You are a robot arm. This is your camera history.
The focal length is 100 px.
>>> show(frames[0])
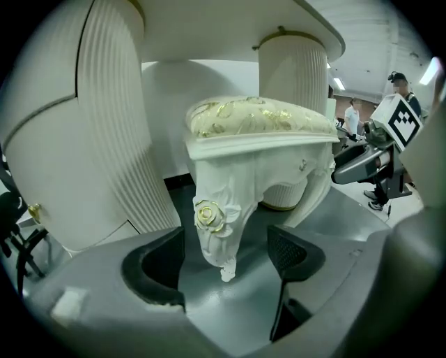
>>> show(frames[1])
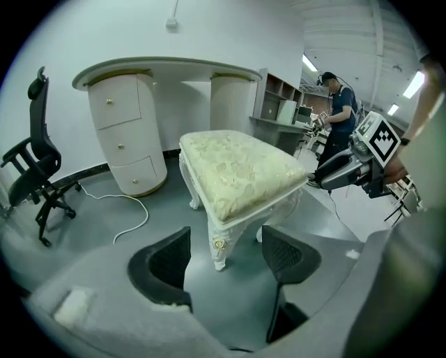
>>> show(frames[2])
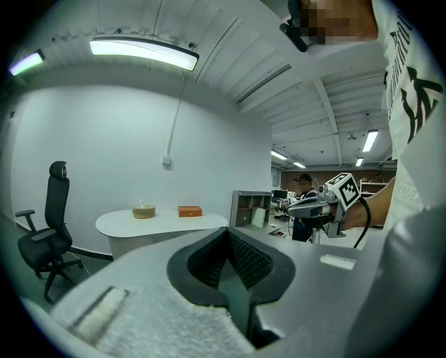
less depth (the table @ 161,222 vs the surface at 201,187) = table @ 161,222
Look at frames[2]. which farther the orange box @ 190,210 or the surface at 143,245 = orange box @ 190,210
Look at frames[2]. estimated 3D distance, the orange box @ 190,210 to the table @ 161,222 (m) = 0.317
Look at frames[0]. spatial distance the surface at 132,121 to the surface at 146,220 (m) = 0.261
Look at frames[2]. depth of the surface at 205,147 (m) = 1.382
